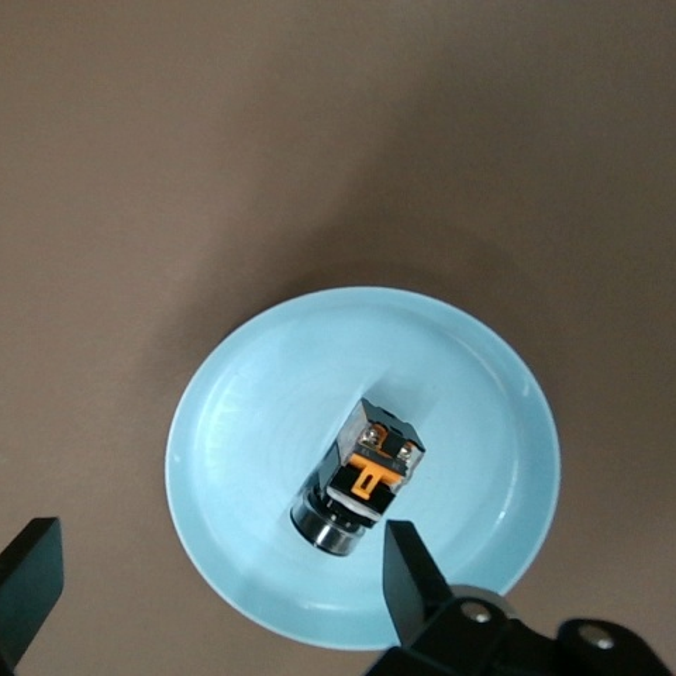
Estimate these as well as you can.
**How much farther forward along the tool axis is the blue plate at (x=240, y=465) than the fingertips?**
Only counting the approach direction, the blue plate at (x=240, y=465) is forward of the fingertip plane by 108 mm.

